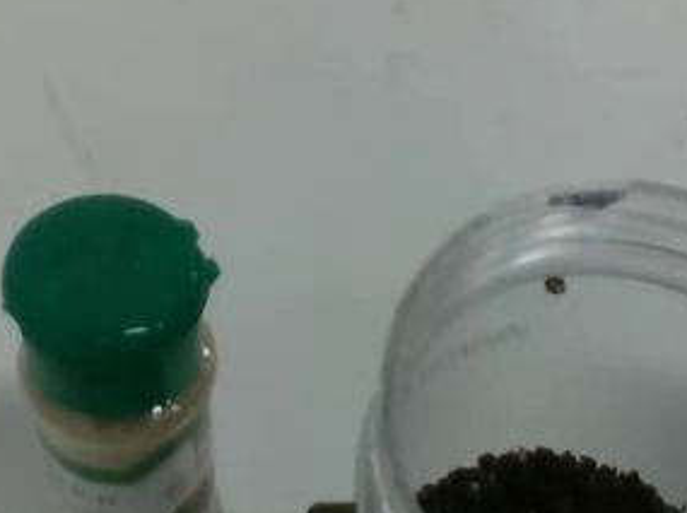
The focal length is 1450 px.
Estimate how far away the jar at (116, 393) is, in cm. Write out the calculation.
True size: about 3.5 cm
Opposite edges: (26, 394), (211, 392)
Size in pixels = sqrt((211 - 26)^2 + (394 - 392)^2) = 185 px
Depth = focal length * true size / size in pixels = 1450 * 3.5 / 185 = 27.4 cm
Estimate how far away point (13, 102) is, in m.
0.413
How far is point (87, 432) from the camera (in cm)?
27.4
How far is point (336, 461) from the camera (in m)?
0.356
